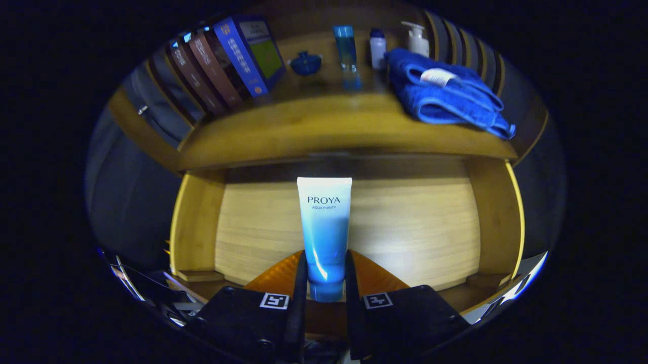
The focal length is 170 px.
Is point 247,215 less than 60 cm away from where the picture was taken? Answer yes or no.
Yes.
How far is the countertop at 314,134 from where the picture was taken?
Approx. 18.8 cm.
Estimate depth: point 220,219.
Approx. 28.4 cm.
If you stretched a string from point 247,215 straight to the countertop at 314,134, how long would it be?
Approx. 20.7 cm.
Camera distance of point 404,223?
Approx. 23.9 cm.
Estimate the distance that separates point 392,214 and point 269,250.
Approx. 21.6 cm.
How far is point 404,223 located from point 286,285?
Approx. 21.3 cm.
